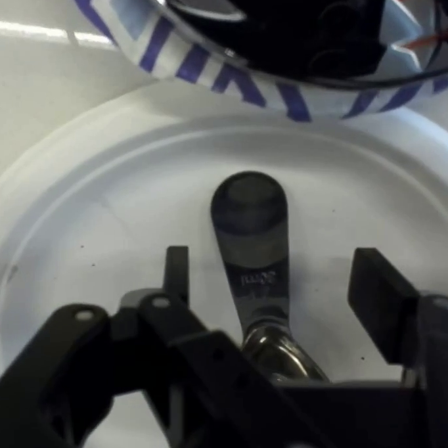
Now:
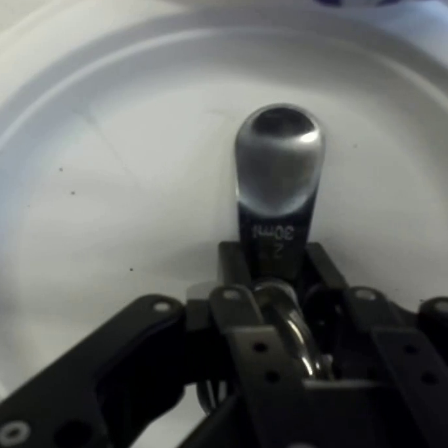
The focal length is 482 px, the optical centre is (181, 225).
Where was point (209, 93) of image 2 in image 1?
[206, 176]
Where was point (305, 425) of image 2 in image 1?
on the gripper
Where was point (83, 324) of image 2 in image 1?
hidden
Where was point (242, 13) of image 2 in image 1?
[228, 119]
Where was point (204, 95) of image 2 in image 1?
[201, 178]
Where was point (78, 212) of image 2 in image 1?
[98, 279]
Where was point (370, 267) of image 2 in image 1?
hidden
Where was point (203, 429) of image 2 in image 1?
on the gripper
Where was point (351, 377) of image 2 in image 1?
on the gripper
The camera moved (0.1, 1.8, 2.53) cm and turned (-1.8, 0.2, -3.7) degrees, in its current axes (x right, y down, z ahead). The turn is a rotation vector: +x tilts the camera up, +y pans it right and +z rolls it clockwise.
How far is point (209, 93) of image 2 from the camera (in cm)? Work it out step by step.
In image 1: (206, 176)
Lens distortion: small
With the camera's turn undone = (206, 176) rotated by (1.8, -0.2, 3.7) degrees = (208, 162)
Shift in y = 162 − 93 = 69 px
Pixels from centre = 162 − 225 = -63 px
Depth = (focal length × move down − pixels from centre × move ahead) / shift = (482 × 1.8 − (-63) × 2.53) / 69 = (867.6 − (-159.39)) / 69 = 1026.99 / 69 = 14.9 cm
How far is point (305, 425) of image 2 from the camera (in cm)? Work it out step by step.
In image 1: it moves with the camera, so can't triangulate
Estimated depth ≈ 7.4 cm
